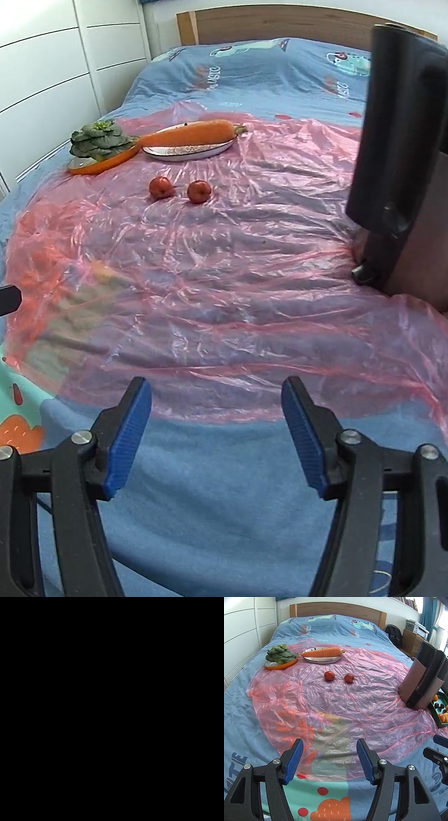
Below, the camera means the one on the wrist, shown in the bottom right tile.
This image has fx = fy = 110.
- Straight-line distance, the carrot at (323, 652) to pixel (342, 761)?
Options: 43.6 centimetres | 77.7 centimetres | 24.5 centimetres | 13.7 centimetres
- 43.6 centimetres
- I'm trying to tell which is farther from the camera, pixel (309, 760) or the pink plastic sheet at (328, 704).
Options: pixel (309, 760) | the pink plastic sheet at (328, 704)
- the pink plastic sheet at (328, 704)
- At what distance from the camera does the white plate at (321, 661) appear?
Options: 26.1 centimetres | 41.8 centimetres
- 41.8 centimetres
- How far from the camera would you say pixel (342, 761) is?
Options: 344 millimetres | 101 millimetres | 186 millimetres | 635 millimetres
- 186 millimetres
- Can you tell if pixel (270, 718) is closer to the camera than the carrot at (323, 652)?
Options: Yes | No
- Yes
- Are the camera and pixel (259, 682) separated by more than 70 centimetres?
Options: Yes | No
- No
